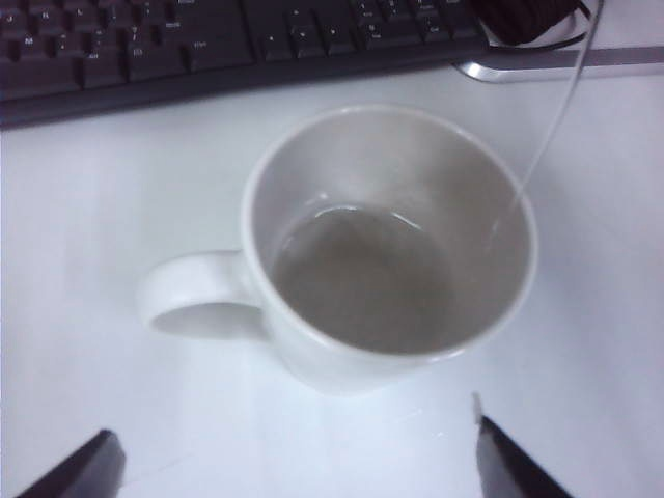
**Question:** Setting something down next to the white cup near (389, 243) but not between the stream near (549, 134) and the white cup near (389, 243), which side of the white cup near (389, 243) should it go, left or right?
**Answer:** Left.

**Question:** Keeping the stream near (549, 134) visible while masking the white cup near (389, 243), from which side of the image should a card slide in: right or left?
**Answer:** Left.

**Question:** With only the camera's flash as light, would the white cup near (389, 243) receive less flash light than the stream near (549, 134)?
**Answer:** No.

